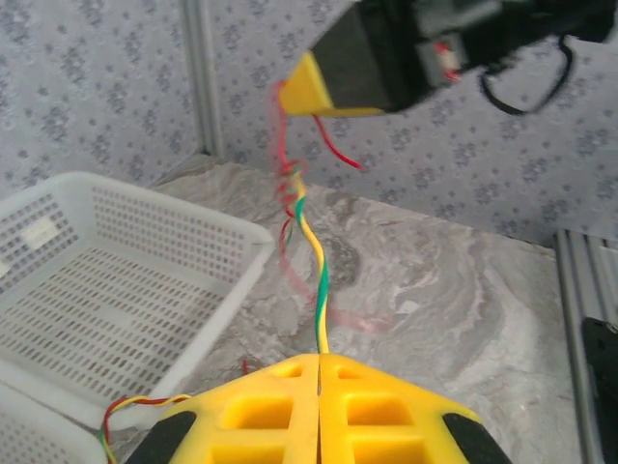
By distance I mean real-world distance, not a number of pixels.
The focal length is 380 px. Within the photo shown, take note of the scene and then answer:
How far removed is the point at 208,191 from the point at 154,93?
7.92 inches

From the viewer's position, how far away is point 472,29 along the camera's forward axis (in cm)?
20.4

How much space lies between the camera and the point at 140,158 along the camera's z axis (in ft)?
2.282

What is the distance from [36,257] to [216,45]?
1.608ft

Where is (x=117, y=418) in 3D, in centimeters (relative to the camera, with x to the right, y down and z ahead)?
(-14.8, 14.0, 28.3)

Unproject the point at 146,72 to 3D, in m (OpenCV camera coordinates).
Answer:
(-0.291, -0.277, 0.652)

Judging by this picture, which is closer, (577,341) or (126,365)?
(126,365)

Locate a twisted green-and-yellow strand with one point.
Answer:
(322, 290)

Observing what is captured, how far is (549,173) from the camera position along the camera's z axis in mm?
627

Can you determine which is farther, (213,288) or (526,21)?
(213,288)

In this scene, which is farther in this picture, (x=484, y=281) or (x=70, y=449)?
(x=484, y=281)

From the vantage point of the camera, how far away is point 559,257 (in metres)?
0.615

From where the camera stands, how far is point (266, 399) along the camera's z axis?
0.233 feet

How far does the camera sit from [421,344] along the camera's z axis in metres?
0.471

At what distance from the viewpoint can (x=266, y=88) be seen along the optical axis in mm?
740

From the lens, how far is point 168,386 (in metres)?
0.306

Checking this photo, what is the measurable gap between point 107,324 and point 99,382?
7.8cm

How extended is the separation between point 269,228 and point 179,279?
0.171 metres
